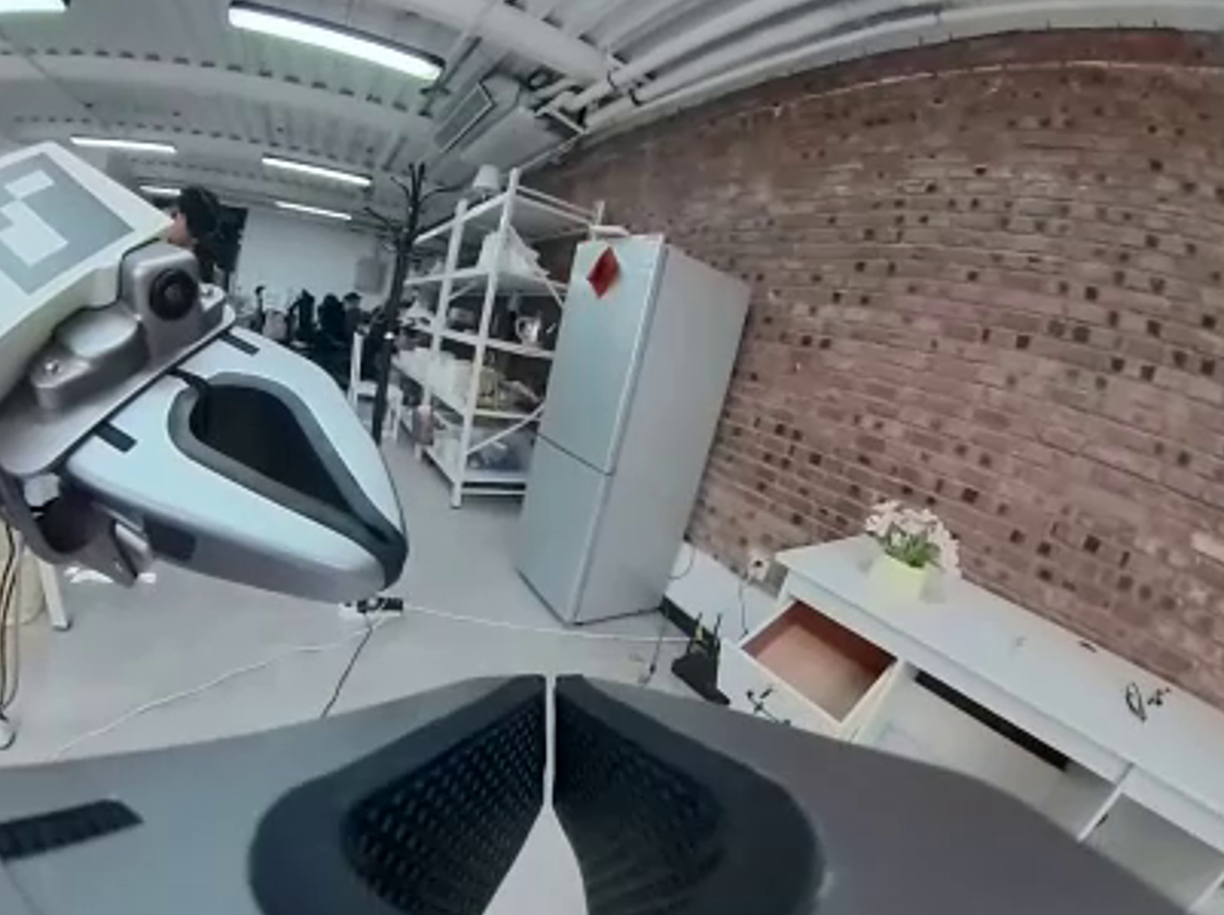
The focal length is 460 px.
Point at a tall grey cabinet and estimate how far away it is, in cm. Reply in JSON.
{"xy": [633, 428], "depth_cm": 166.7}
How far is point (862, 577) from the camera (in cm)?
97.6
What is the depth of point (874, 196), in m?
1.37
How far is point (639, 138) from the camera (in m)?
2.52
